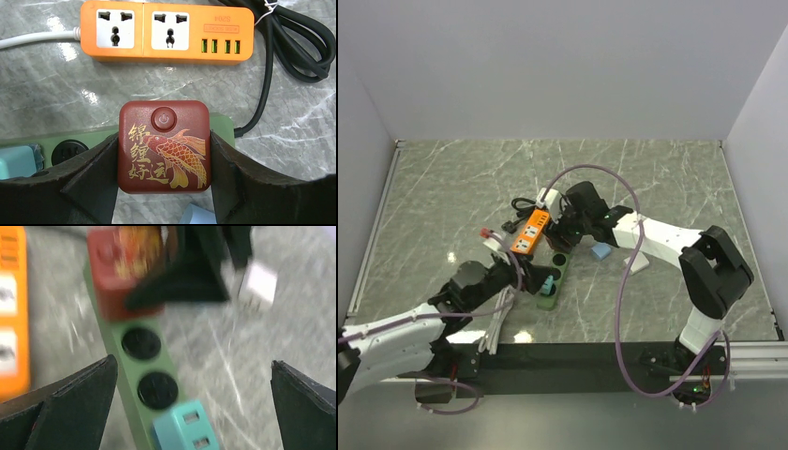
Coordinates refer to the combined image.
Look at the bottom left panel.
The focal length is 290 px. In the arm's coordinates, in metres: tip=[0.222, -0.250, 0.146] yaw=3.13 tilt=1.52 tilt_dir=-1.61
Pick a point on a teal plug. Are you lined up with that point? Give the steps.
Teal plug: at (185, 437)
Spot straight below the gripper: (122, 433)
Offset right in the picture ≈ 0.025 m
Offset up in the picture ≈ -0.018 m
Picture right, in the arm's axes = (cos(yaw), sin(yaw)) = (cos(3.13), sin(3.13)) = (-1.000, 0.012)
Picture up, in the arm's axes = (-sin(yaw), cos(yaw)) = (-0.012, -1.000)
Move = offset right · picture right + offset up · picture up = 0.025 · (-1.000, 0.012) + (-0.018) · (-0.012, -1.000) = (-0.025, 0.018) m
New position = tip + move = (0.222, -0.250) + (-0.025, 0.018) = (0.197, -0.232) m
Distance to move = √((-0.025)² + 0.018²) = 0.031 m
Lined up (within 0.02 m)? 0.031 ≥ 0.02, so no
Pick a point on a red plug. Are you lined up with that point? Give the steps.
Red plug: at (126, 263)
Spot straight below the gripper: (122, 433)
Offset right in the picture ≈ -0.041 m
Offset up in the picture ≈ 0.086 m
Picture right, in the arm's axes = (cos(yaw), sin(yaw)) = (cos(3.13), sin(3.13)) = (-1.000, 0.012)
Picture up, in the arm's axes = (-sin(yaw), cos(yaw)) = (-0.012, -1.000)
Move = offset right · picture right + offset up · picture up = -0.041 · (-1.000, 0.012) + 0.086 · (-0.012, -1.000) = (0.040, -0.086) m
New position = tip + move = (0.222, -0.250) + (0.040, -0.086) = (0.262, -0.336) m
Distance to move = √(0.040² + (-0.086)²) = 0.095 m
Lined up (within 0.02 m)? 0.095 ≥ 0.02, so no
